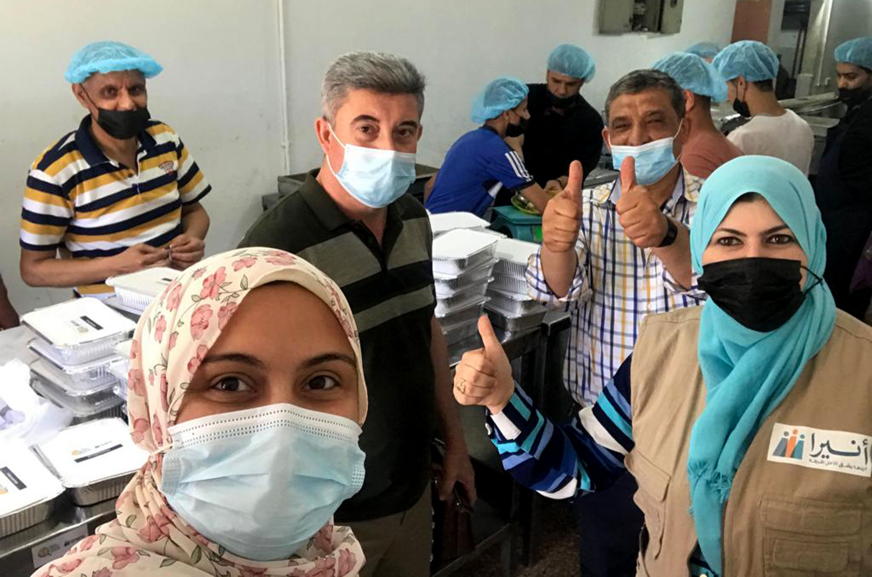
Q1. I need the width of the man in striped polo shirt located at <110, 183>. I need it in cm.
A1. It measures about 40.3 centimeters.

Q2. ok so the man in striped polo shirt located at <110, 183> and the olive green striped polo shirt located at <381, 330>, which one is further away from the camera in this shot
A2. The more distant is the man in striped polo shirt.

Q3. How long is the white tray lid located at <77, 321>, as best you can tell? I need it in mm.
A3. I make the white tray lid located at <77, 321> about 220 millimeters.

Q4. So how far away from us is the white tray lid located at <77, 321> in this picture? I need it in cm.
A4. It's 204.0 centimeters away.

